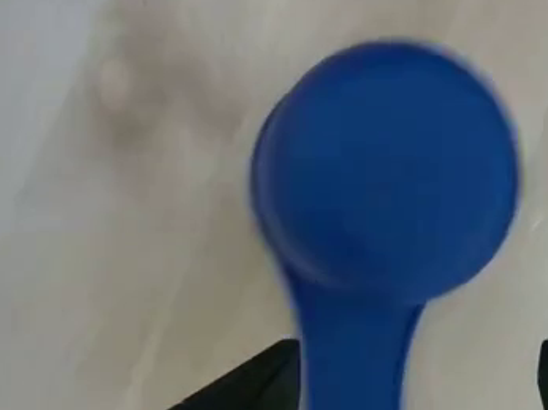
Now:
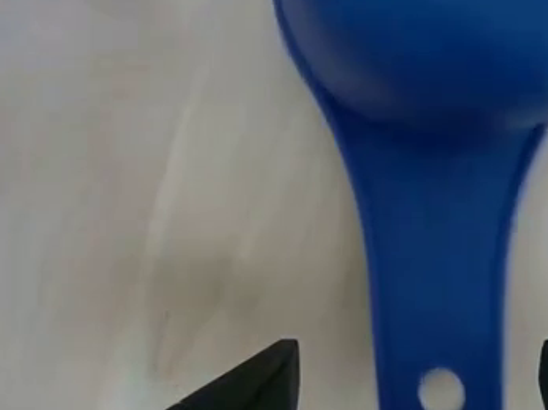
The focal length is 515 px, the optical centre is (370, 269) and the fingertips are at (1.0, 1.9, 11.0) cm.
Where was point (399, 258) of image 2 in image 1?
[328, 377]
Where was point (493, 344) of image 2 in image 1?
out of view
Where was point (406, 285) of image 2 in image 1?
[331, 397]
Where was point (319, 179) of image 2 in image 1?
[274, 315]
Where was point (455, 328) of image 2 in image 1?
out of view
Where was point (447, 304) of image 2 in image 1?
out of view
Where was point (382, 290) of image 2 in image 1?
[315, 400]
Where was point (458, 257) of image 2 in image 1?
[367, 377]
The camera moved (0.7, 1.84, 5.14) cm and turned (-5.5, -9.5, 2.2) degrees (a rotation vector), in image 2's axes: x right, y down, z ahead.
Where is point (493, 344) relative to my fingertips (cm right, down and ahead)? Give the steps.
Same point in image 1: out of view, so can't triangulate
Depth ≈ 12.3 cm
Right of the camera = (x − centre x) × depth / focal length = (493 − 370) × 12.3 / 515 = 2.9 cm
Down from the camera = (y − centre y) × depth / focal length = (344 − 269) × 12.3 / 515 = 1.8 cm
Offset = (right, down, depth) − fingertips = (2.9, 1.8, 12.3) − (1.0, 1.9, 11.0) = (1.9, -0.1, 1.3) cm
Would the fingertips close on that exact spot? maybe
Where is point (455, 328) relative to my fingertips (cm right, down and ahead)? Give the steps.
Same point in image 1: out of view, so can't triangulate
Depth ≈ 12.0 cm
Right of the camera = (x − centre x) × depth / focal length = (455 − 370) × 12.0 / 515 = 2.0 cm
Down from the camera = (y − centre y) × depth / focal length = (328 − 269) × 12.0 / 515 = 1.4 cm
Offset = (right, down, depth) − fingertips = (2.0, 1.4, 12.0) − (1.0, 1.9, 11.0) = (1.0, -0.5, 1.0) cm
Would the fingertips close on that exact spot? maybe
